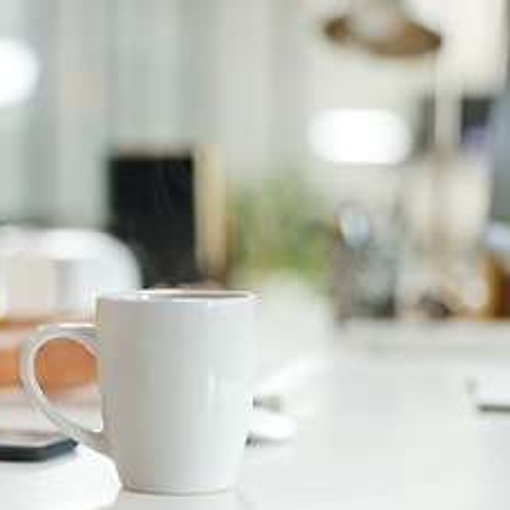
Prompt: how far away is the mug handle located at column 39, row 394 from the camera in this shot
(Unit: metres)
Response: 1.28

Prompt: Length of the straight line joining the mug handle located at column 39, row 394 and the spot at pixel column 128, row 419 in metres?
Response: 0.05

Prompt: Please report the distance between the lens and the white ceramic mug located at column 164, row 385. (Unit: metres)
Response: 1.24

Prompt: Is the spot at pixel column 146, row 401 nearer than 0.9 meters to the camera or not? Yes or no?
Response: No.

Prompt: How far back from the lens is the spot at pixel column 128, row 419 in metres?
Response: 1.25

